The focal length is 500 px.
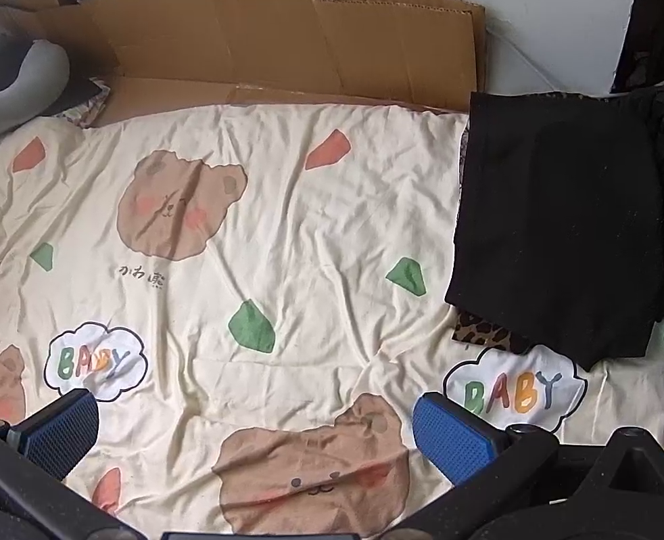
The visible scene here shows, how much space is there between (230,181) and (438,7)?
1.321ft

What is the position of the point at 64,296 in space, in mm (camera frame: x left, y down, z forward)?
(410, 40, 700)

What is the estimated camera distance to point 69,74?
87.4cm

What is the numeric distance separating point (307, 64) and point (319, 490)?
0.639 metres

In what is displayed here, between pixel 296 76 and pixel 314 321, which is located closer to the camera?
pixel 314 321

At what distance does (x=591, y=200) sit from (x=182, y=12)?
0.713 metres

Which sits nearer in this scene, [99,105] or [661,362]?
[661,362]

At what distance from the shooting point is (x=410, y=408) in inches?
21.52

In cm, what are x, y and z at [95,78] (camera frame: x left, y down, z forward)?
(50.5, -42.6, 96.2)

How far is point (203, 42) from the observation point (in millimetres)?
827

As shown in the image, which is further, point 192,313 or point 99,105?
point 99,105

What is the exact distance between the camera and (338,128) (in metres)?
0.768

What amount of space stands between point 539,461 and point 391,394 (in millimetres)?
490

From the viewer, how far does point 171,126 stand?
82.9 centimetres

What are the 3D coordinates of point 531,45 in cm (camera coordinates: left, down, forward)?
(-28.8, -31.2, 62.3)

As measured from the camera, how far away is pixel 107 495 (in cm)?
54.5

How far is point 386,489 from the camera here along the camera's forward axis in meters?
0.509

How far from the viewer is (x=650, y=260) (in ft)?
1.750

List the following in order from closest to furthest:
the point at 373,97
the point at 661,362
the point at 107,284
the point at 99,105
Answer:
the point at 661,362 → the point at 107,284 → the point at 373,97 → the point at 99,105

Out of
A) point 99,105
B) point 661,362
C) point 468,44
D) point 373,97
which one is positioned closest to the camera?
point 661,362

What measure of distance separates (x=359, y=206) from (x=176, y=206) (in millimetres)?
277

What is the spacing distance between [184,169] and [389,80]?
357mm

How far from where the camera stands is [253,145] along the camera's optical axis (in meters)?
0.781
